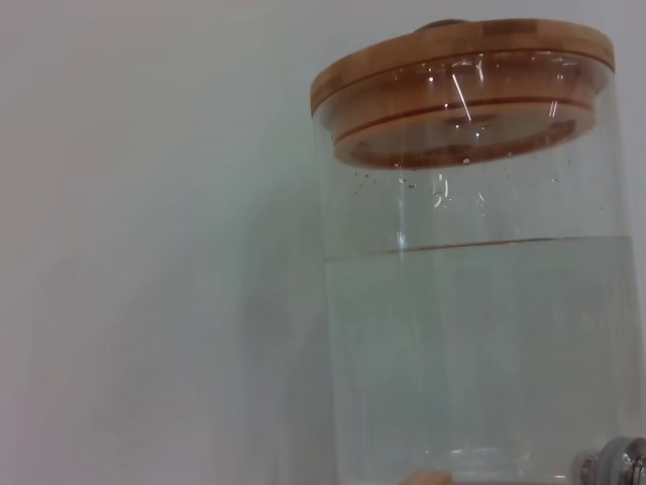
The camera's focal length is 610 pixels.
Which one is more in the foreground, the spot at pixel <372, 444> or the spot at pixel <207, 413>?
the spot at pixel <372, 444>
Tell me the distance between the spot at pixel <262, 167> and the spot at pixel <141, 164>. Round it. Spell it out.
eight centimetres
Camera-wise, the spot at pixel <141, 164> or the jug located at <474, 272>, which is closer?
the jug located at <474, 272>
